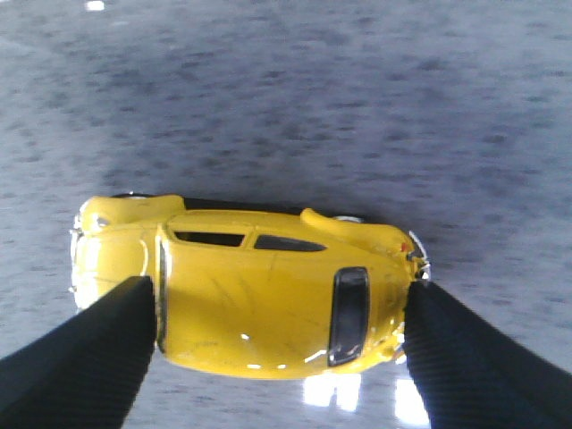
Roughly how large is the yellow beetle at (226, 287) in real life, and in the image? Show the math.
True size ≈ 8.9 cm
Endpoints: (73, 272), (404, 305)
Apparent size = √((404 − 73)² + (305 − 272)²) = 333 px
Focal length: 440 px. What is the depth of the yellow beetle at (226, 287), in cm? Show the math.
Depth = focal length × true size / apparent size = 440 × 8.9 / 333 = 11.8 cm
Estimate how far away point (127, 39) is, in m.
0.14
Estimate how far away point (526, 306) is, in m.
0.13
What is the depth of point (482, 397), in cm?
7.9
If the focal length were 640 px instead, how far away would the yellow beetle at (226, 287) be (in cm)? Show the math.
Depth = focal length × true size / apparent size = 640 × 8.9 / 333 = 17.1 cm
